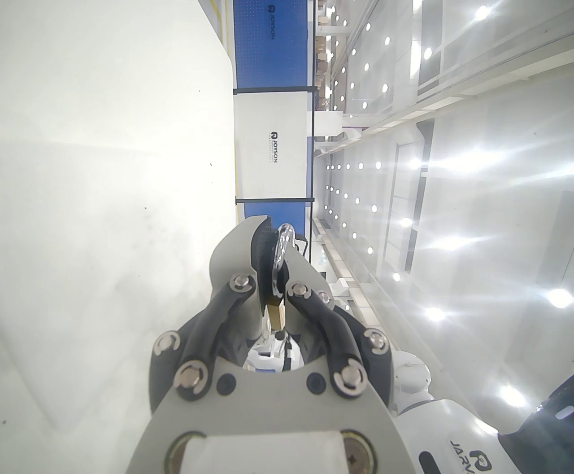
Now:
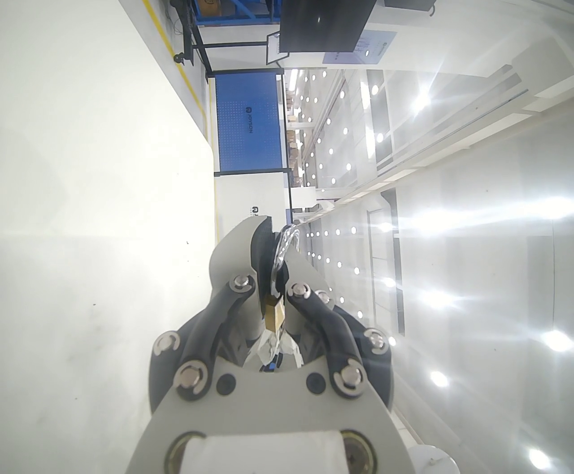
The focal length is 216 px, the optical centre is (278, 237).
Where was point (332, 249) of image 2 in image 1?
[351, 184]
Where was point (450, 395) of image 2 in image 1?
[441, 329]
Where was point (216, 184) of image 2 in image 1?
[235, 104]
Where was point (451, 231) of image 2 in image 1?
[484, 174]
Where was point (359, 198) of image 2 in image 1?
[391, 128]
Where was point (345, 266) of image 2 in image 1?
[362, 203]
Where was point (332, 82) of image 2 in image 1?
out of view
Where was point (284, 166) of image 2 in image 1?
[309, 84]
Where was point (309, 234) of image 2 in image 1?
[330, 166]
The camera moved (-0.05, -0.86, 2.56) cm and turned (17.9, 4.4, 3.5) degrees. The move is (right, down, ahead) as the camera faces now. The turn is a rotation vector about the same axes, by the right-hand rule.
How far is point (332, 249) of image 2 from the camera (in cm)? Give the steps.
In image 1: (351, 184)
Lens distortion: small
With the camera's turn undone = (351, 184) rotated by (-17.9, -4.4, -3.5) degrees = (330, 249)
Shift in x = 330 − 332 = -2 px, too small to triangulate
Estimated depth ≈ 669.0 cm
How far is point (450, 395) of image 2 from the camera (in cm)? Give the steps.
In image 1: (441, 329)
Lens distortion: too large to triangulate
Estimated depth ≈ 299.6 cm
